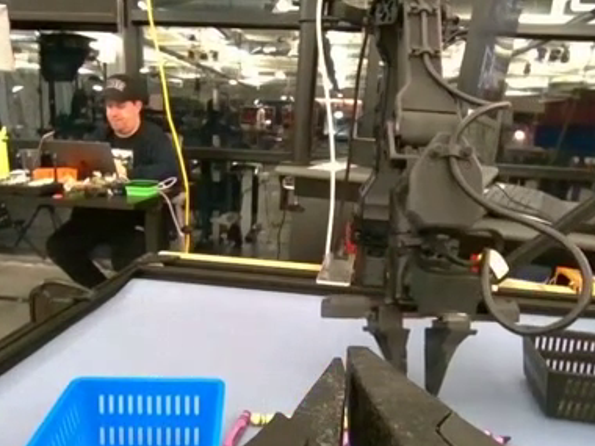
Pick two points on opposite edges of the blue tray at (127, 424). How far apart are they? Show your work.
Physical span ~ 11.3 cm
Edges: (44, 421), (220, 426)
Span in the image = sqrt((220 - 44)**2 + (426 - 421)**2) = 176 px
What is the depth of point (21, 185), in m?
1.856
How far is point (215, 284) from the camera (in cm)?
76.2
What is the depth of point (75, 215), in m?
2.160
